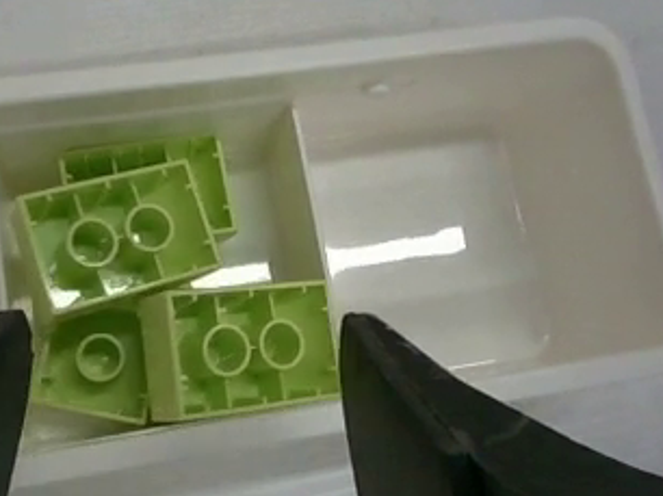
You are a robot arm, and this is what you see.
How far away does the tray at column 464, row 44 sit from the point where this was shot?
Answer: Roughly 233 mm.
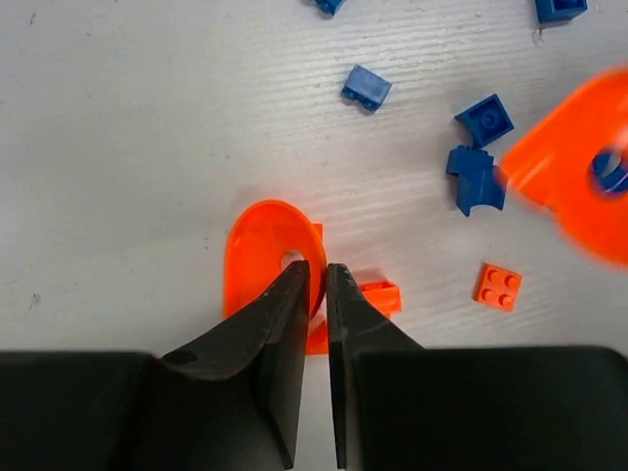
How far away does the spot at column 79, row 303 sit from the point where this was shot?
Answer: Roughly 173 mm.
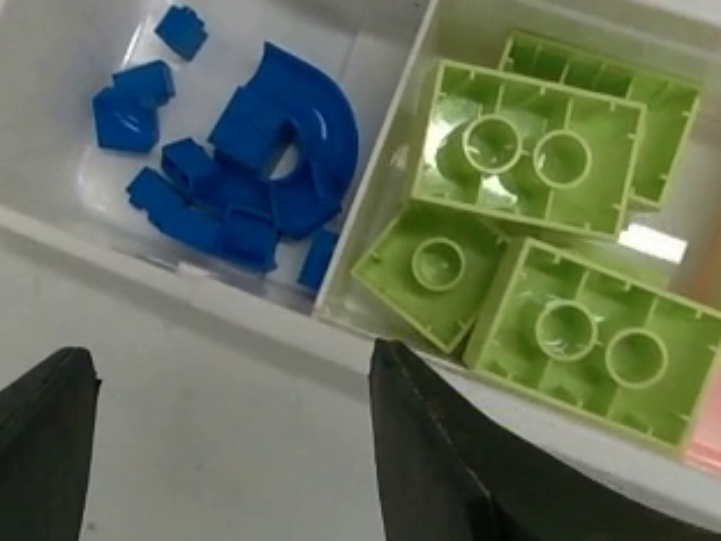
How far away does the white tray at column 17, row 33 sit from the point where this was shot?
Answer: Roughly 219 mm.
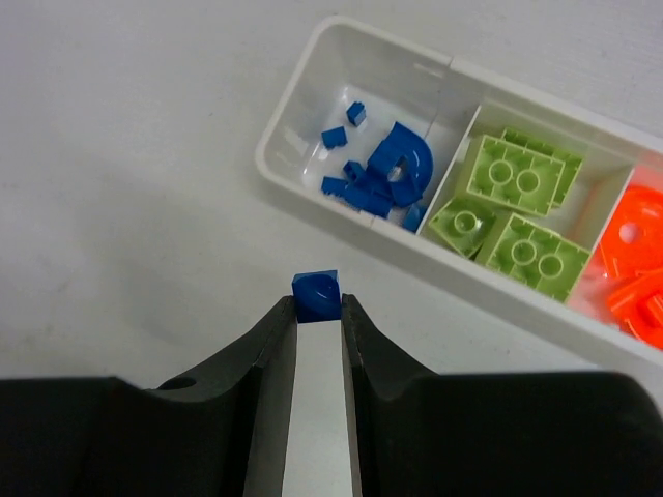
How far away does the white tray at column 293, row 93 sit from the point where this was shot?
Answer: Roughly 225 mm.
